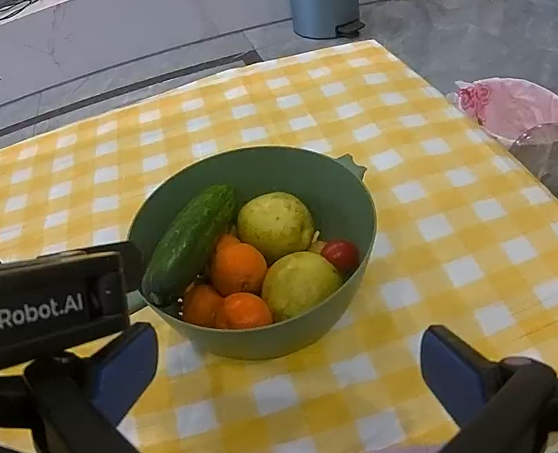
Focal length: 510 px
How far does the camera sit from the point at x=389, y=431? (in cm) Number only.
34.8

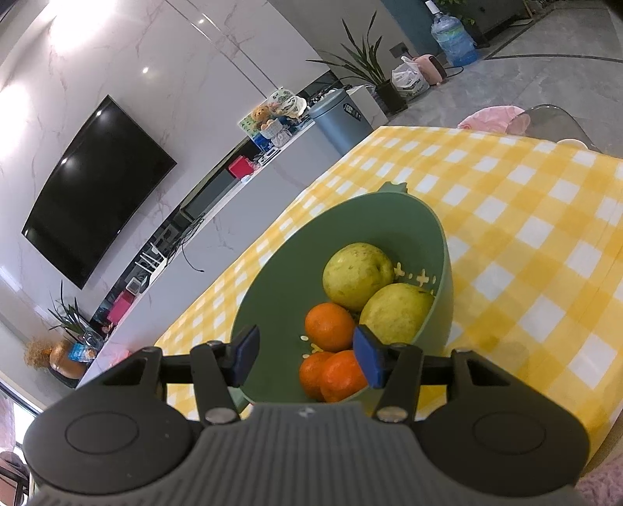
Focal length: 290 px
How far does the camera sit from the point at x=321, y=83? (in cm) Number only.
174.8

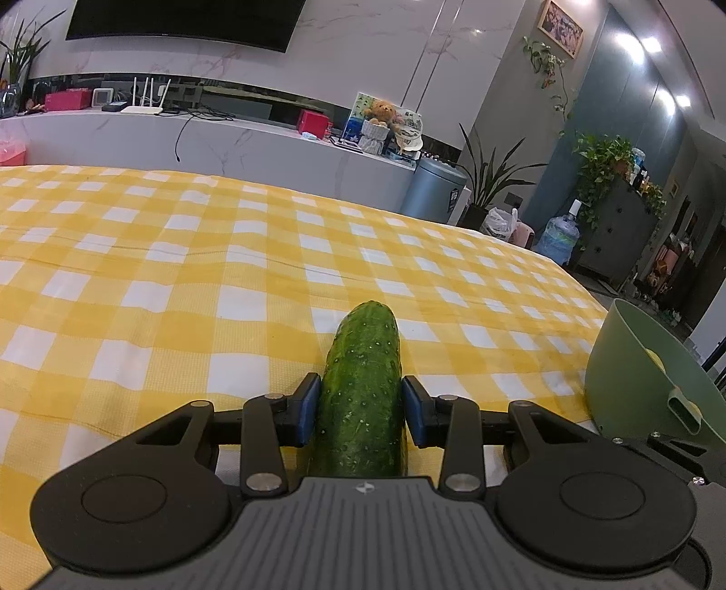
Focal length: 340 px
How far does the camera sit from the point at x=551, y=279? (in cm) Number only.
52.9

